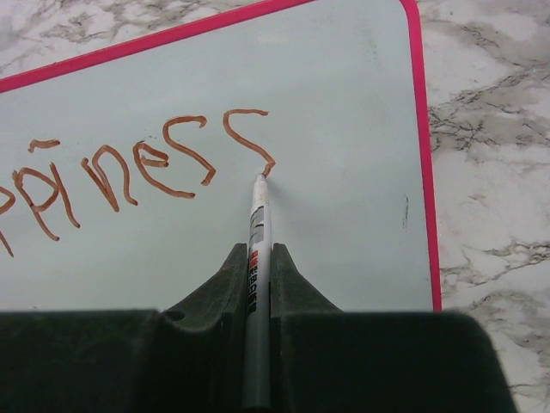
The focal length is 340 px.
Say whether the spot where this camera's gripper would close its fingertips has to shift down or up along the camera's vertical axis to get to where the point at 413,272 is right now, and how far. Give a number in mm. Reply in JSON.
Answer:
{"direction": "down", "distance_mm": 22}

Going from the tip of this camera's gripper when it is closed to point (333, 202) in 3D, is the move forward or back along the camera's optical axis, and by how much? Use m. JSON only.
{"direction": "forward", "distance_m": 0.046}

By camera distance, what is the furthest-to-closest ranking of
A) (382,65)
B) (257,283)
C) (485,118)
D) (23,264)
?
(485,118) → (23,264) → (382,65) → (257,283)

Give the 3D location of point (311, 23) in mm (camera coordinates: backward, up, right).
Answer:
(-157, 86, 16)

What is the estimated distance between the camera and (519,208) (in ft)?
0.98

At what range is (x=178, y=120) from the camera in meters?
0.17

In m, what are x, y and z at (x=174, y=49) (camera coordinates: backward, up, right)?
(-0.161, 0.076, -0.050)

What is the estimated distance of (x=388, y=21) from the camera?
156 millimetres

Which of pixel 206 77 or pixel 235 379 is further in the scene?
pixel 206 77

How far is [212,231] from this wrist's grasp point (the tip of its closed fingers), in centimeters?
6.1

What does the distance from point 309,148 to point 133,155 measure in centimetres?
9.5

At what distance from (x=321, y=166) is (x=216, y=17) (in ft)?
0.29

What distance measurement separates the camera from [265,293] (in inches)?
3.71

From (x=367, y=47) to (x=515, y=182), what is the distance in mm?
231

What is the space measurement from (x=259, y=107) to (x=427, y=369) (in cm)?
15.7

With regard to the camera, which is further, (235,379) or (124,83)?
(124,83)

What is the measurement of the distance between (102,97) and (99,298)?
0.421 ft

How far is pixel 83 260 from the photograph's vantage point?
0.21 m

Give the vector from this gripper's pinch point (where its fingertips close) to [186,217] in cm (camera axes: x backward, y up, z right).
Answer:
(-4.8, 1.5, -4.7)

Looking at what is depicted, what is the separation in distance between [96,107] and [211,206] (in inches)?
3.08

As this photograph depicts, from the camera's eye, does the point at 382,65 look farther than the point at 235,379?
Yes

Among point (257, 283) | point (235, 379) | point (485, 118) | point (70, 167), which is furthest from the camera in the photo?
point (485, 118)

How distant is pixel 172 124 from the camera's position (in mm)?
175

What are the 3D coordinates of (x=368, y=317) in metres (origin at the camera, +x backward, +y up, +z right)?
(-0.035, -0.011, 0.010)

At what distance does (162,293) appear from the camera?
220 mm

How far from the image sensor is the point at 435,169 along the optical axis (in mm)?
316

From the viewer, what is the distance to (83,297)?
0.718ft
